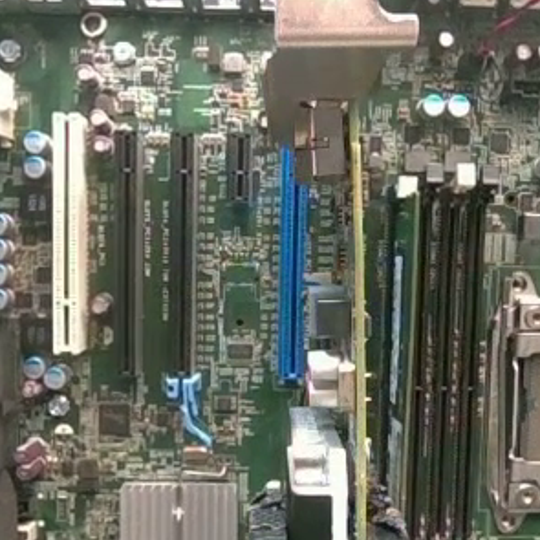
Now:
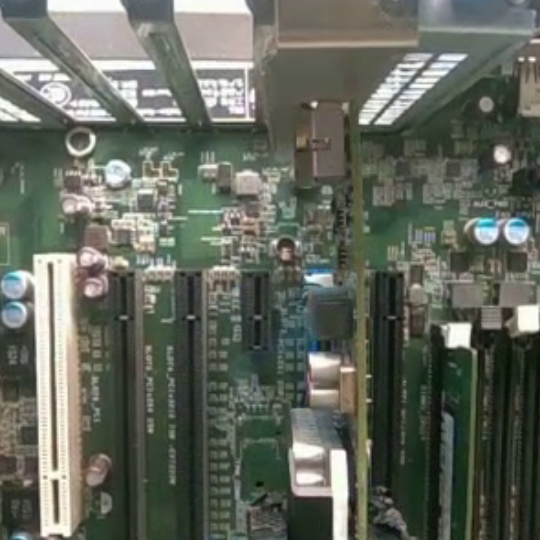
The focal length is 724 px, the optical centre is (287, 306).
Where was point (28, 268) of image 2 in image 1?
[47, 130]
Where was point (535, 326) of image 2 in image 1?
[472, 181]
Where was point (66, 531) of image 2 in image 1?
[75, 350]
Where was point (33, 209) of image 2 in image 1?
[52, 82]
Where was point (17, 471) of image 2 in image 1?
[33, 306]
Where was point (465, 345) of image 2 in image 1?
[413, 193]
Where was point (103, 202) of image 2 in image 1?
[111, 77]
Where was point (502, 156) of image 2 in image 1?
[447, 40]
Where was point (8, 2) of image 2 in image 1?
out of view
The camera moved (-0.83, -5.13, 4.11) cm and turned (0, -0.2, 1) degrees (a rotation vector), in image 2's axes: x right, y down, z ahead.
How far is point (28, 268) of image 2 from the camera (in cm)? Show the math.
Same point in image 1: (47, 130)
Lens distortion: small
With the camera's turn undone = (47, 130) rotated by (0, 0.2, -1) degrees = (47, 134)
Disparity in y = 134 - 268 = -134 px
Pixels from centre = 134 - 306 = -172 px
Depth = (focal length * move down - pixels from centre * move ahead) / disparity = (724 * (-5.13) - (-172) * 4.11) / (-134) = (-3714.12 - (-706.92)) / (-134) = -3007.2 / (-134) = 22.4 cm
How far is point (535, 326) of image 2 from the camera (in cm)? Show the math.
Same point in image 1: (472, 181)
Lens distortion: small
With the camera's turn undone = (472, 181) rotated by (0, 0.2, -1) degrees = (472, 178)
Disparity in y = 178 - 326 = -148 px
Pixels from centre = 178 - 306 = -128 px
Depth = (focal length * move down - pixels from centre * move ahead) / disparity = (724 * (-5.13) - (-128) * 4.11) / (-148) = (-3714.12 - (-526.08)) / (-148) = -3188.04 / (-148) = 21.5 cm
